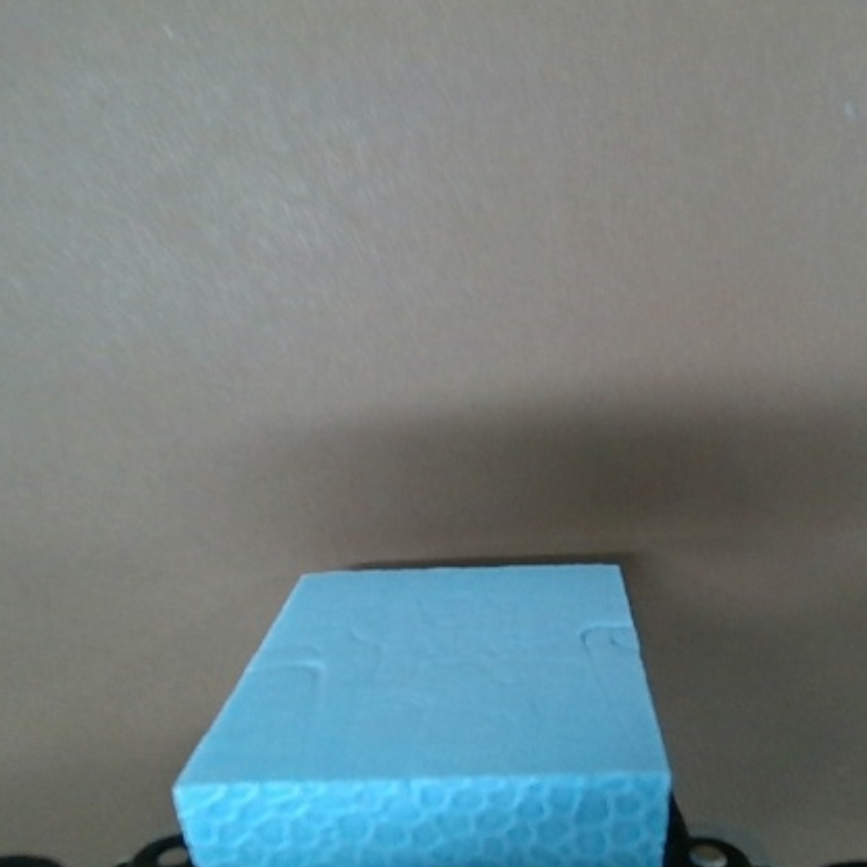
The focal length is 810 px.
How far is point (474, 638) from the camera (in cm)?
13.4
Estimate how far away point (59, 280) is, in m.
0.15
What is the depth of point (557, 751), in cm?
10.6
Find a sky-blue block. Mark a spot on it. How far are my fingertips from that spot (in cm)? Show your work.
Where the fingertips would meet: at (466, 777), depth ≈ 16.4 cm
Sky-blue block: at (430, 765), depth ≈ 10.4 cm
Forward = object depth − fingertip depth = 10.4 − 16.4 = -6.0 cm
Right of the fingertips ≈ -0.1 cm
Down from the fingertips ≈ -2.4 cm
Distance = √(forward² + right² + down²) = √((-6.0)² + (-0.1)² + (-2.4)²) = 6.5 cm
